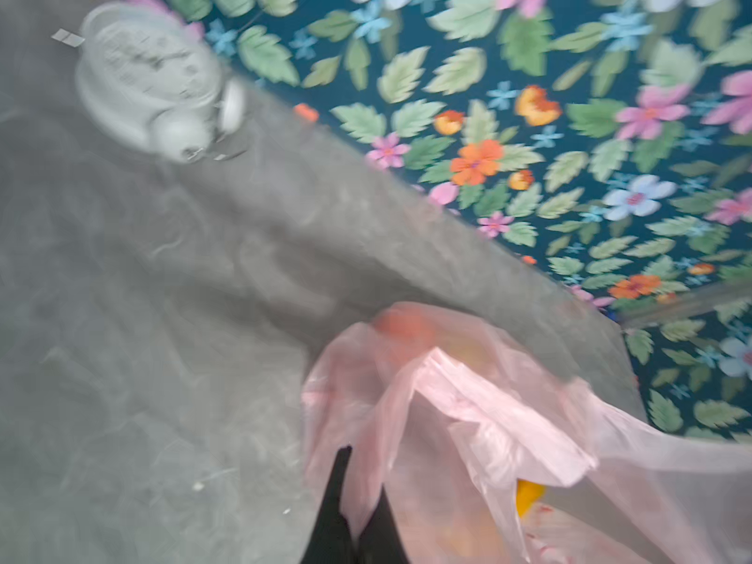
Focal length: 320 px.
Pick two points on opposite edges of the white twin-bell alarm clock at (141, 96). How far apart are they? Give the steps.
Real size ≈ 11.9 cm
Edge pixels: (110, 135), (192, 36)
Size in the image = √((192 − 110)² + (135 − 36)²) = 129 px
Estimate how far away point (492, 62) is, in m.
0.381
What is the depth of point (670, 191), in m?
0.490
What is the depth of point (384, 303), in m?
0.379
